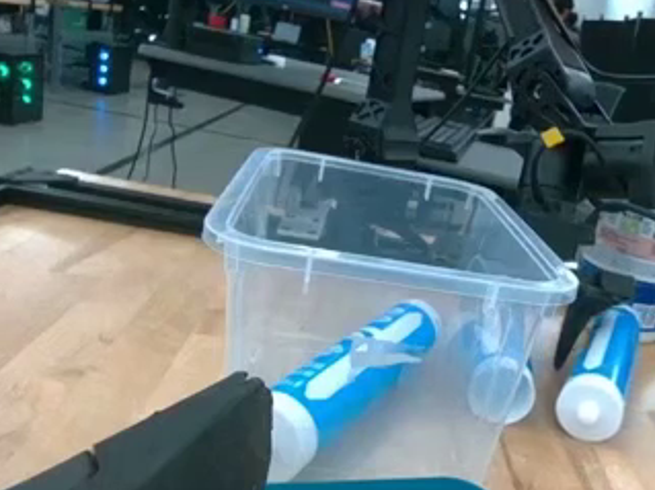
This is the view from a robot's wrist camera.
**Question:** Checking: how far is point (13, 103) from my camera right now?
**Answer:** It's 4.728 m away.

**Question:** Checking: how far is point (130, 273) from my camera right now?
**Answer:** It's 0.674 m away.

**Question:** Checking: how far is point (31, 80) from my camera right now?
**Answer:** It's 4.772 m away.

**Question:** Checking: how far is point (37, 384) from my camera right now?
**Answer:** It's 0.469 m away.

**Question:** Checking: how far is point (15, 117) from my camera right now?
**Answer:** It's 4.828 m away.

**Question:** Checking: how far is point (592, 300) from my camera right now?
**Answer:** It's 0.539 m away.

